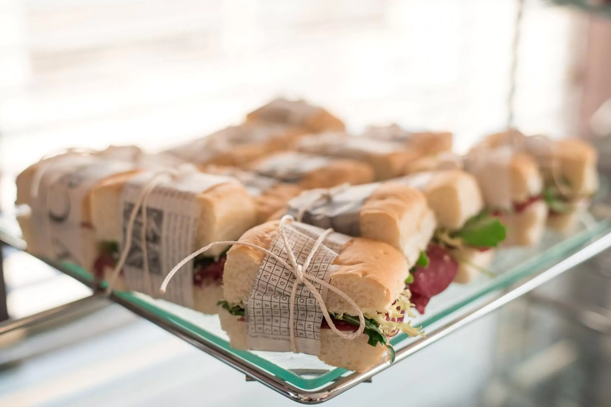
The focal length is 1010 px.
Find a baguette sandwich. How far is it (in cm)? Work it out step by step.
Position in the image: (344, 274)
Opposite edges: (225, 287), (408, 307)
Size in the image = sqrt((408 - 225)^2 + (307 - 287)^2) = 184 px
Physical size: about 9.6 cm
Distance from the camera = focal length * physical size / size in the image = 1010 * 9.6 / 184 = 52.7 cm
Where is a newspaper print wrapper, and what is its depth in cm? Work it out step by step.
Position in the image: (164, 232)
Opposite edges: (153, 296), (173, 180)
Size in the image = sqrt((173 - 153)^2 + (296 - 180)^2) = 118 px
Physical size: about 6.9 cm
Distance from the camera = focal length * physical size / size in the image = 1010 * 6.9 / 118 = 59.1 cm
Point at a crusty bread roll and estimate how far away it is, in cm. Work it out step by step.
Position in the image: (351, 278)
Opposite edges: (223, 281), (395, 298)
Size in the image = sqrt((395 - 223)^2 + (298 - 281)^2) = 173 px
Physical size: about 9.0 cm
Distance from the camera = focal length * physical size / size in the image = 1010 * 9.0 / 173 = 52.5 cm
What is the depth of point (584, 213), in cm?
74.5
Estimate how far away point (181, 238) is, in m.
0.580
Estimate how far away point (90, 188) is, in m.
0.622
